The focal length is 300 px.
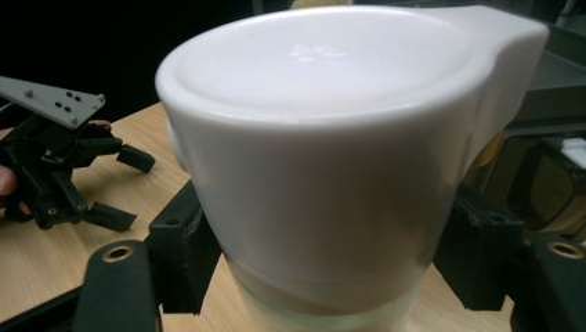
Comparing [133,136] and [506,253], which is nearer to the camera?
[506,253]

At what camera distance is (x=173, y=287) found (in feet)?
0.230

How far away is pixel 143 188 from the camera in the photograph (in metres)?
0.318

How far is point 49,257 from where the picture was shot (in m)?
0.264

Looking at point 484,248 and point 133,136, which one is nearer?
point 484,248

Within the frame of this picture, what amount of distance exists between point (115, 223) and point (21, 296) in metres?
0.083

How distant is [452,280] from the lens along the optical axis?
7.7cm

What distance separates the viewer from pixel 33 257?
0.265 meters

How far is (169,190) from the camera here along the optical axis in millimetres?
314

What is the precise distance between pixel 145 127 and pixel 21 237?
18.6cm

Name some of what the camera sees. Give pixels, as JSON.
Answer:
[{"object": "white lid", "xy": [325, 125]}]

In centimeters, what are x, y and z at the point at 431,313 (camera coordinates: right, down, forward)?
(9.2, 9.8, 19.7)

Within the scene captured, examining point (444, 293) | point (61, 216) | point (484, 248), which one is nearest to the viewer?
point (484, 248)

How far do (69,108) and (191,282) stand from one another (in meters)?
0.261

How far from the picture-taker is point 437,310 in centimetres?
19.8

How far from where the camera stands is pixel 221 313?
0.210 metres

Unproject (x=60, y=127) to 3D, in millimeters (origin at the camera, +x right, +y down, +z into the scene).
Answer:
(-201, -33, 257)
